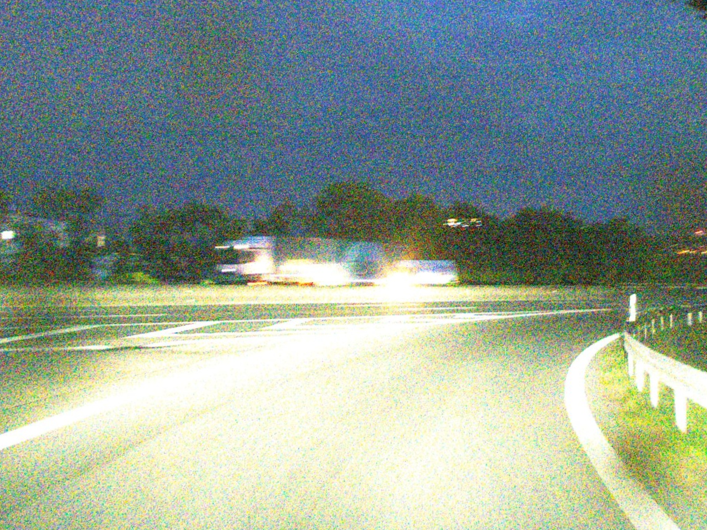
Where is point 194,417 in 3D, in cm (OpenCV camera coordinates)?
(-160, 146, 910)

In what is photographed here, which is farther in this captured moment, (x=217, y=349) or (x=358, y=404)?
(x=217, y=349)

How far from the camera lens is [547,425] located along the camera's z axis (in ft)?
31.7

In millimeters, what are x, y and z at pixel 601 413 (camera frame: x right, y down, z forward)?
(2994, 1719, 10707)

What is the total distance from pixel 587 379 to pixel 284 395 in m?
5.85

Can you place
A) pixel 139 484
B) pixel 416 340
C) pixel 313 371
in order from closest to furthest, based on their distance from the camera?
pixel 139 484 < pixel 313 371 < pixel 416 340

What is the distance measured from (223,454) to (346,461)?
1.00 meters

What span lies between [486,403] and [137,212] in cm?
6266

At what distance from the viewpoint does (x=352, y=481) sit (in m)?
6.58

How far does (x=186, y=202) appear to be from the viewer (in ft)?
247

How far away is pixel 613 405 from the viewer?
11.4 meters

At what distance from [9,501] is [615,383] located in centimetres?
1036

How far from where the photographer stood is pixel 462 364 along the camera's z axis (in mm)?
15657

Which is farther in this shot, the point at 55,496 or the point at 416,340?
the point at 416,340

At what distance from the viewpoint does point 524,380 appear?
1380cm

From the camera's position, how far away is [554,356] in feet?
59.6

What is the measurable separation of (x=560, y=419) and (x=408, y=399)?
2036 mm

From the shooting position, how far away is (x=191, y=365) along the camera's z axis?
45.1 ft

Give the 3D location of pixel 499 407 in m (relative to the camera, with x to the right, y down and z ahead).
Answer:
(1.78, 1.65, 10.84)

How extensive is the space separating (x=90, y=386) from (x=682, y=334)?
760 inches

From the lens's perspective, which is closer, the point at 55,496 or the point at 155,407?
the point at 55,496

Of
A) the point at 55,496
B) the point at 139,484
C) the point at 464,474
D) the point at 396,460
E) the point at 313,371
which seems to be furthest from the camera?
the point at 313,371

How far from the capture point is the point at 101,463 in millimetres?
6940
